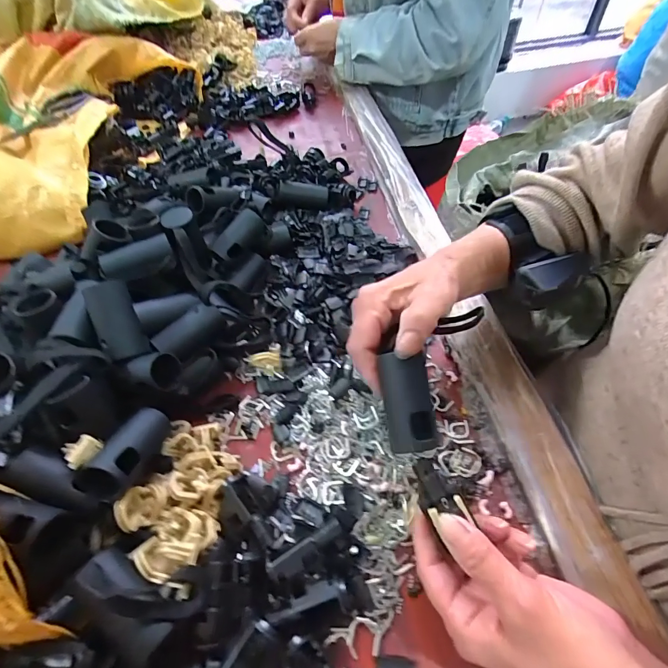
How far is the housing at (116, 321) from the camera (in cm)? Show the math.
Opposite edges: (99, 282), (131, 359)
Actual size: about 6.8 cm
Size in pixels = sqrt((131 - 99)^2 + (359 - 282)^2) = 83 px
Focal length: about 390 px
Depth = focal length * actual size / size in pixels = 390 * 6.8 / 83 = 32.0 cm
